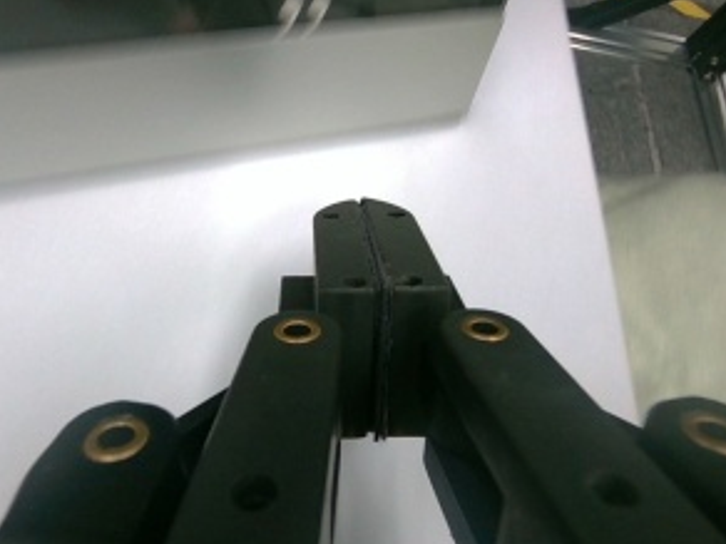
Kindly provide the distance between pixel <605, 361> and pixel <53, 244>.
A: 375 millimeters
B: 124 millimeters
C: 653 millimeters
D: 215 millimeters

B: 124 millimeters

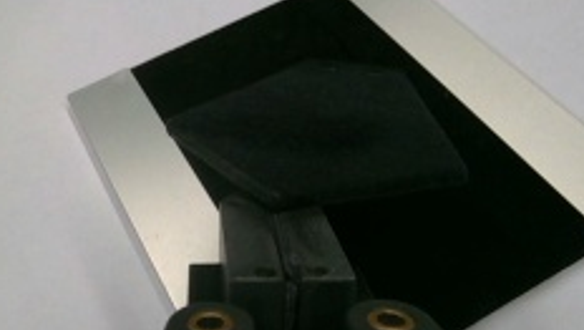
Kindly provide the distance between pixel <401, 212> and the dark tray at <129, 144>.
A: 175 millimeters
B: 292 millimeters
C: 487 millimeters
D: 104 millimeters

D: 104 millimeters

